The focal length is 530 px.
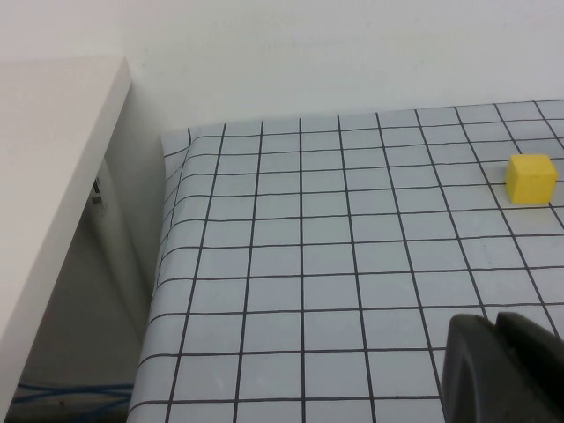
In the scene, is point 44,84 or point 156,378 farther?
point 44,84

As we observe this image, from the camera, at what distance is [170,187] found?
27.13 inches

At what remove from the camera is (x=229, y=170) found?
66.7cm

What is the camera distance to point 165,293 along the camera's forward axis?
51.1 cm

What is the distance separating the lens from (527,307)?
18.32 inches

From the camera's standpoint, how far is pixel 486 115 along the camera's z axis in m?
0.72

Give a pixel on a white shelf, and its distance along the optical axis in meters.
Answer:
[45, 193], 0.482 meters

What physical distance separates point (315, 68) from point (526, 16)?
26.6cm

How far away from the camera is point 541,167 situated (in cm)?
56.0

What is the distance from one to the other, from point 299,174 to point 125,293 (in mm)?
419

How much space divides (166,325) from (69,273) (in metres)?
0.54

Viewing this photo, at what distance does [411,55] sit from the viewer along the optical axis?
698mm

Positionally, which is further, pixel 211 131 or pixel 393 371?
pixel 211 131

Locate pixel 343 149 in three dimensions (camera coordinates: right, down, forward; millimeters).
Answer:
(75, -87, 684)

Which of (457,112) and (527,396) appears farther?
(457,112)

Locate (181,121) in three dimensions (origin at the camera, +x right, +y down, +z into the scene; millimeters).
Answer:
(-146, -136, 758)

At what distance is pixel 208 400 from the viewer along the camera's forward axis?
1.373 ft

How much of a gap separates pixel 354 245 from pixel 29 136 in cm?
35.7
